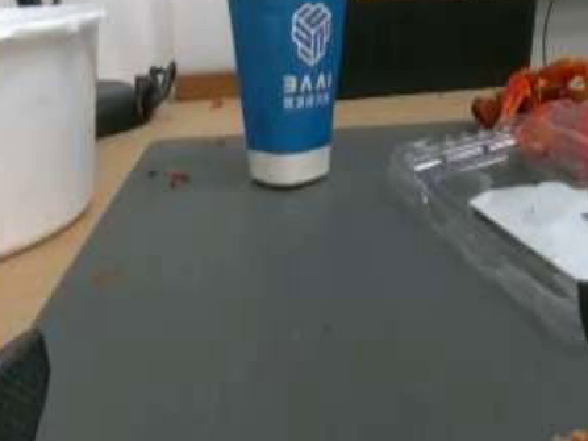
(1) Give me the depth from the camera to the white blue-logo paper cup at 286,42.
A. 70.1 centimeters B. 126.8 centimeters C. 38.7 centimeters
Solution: C.
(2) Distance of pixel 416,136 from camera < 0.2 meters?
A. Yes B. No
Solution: B.
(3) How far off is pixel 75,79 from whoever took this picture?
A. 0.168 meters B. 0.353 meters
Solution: B.
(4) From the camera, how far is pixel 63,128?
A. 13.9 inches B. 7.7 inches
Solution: A.
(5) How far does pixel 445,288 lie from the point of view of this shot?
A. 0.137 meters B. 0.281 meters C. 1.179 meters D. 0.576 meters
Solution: B.
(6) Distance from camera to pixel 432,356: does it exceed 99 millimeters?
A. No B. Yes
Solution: B.
